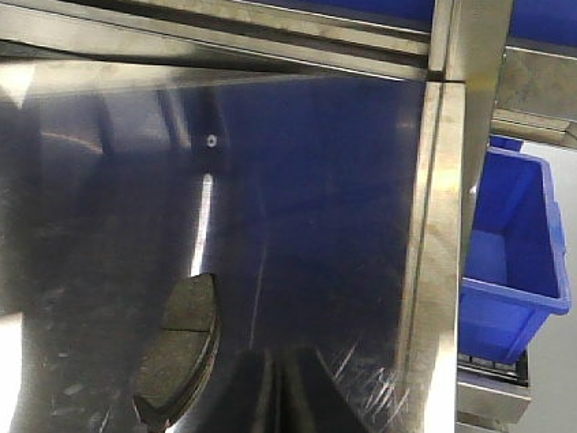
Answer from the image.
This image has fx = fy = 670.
**Question:** What's the distance from my viewpoint to the spot at pixel (487, 106)?
**Answer:** 63.8 cm

**Question:** Determine whether the spot at pixel (104, 113) is positioned at a distance of less than 30 cm from the camera. (Y/N)
**Answer:** N

**Question:** How far is the spot at pixel (539, 396) from where the picture was taken?
**Answer:** 128.8 cm

**Question:** How far back from the lens is the spot at pixel (546, 91)?
**Answer:** 67.5 cm

